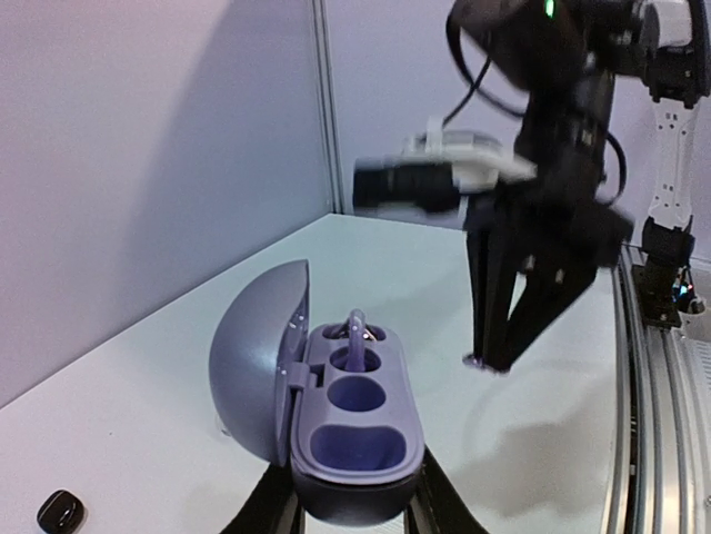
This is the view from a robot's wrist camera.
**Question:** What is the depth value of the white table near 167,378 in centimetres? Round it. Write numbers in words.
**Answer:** forty-five centimetres

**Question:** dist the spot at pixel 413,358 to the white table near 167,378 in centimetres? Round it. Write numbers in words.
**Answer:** thirty-three centimetres

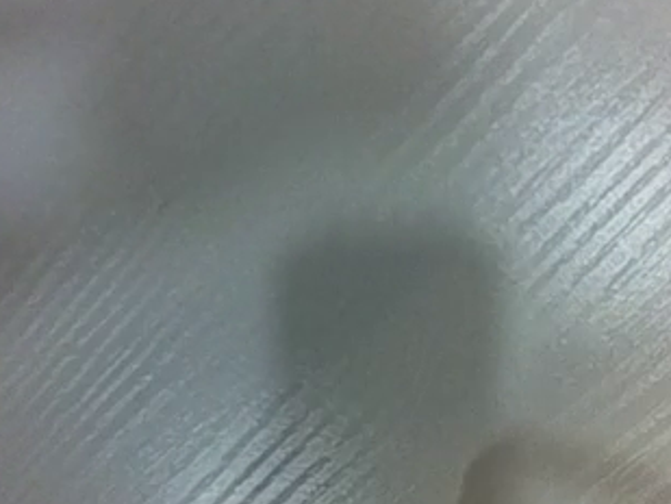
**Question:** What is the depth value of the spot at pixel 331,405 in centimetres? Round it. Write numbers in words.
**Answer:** twelve centimetres

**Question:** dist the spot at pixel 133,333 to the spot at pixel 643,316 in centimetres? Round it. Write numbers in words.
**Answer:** nine centimetres

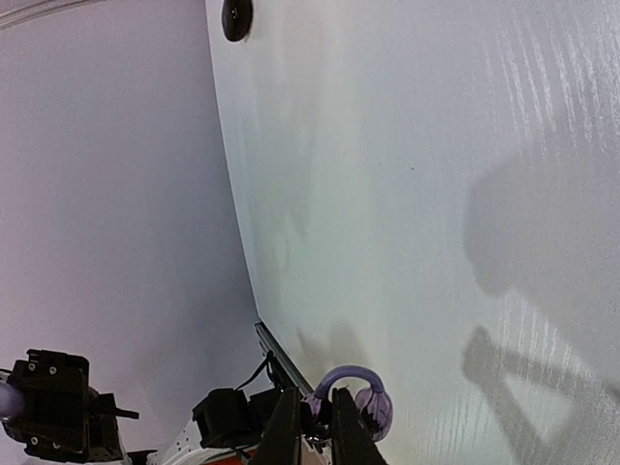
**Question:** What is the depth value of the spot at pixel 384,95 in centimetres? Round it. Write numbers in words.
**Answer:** thirteen centimetres

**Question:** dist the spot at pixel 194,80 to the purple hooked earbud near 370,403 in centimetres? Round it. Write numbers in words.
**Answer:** sixty-three centimetres

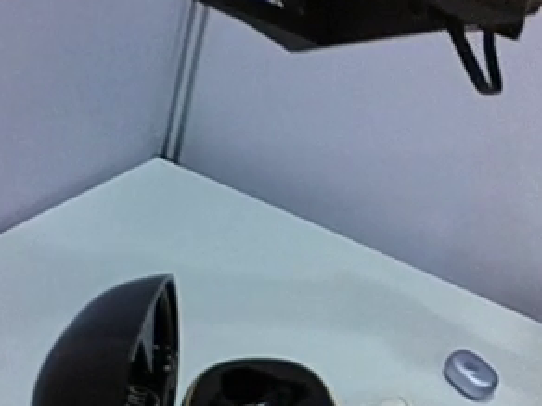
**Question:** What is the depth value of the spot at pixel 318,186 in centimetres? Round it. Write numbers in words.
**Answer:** ninety-four centimetres

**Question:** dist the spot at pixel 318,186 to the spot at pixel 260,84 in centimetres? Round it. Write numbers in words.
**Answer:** seventeen centimetres

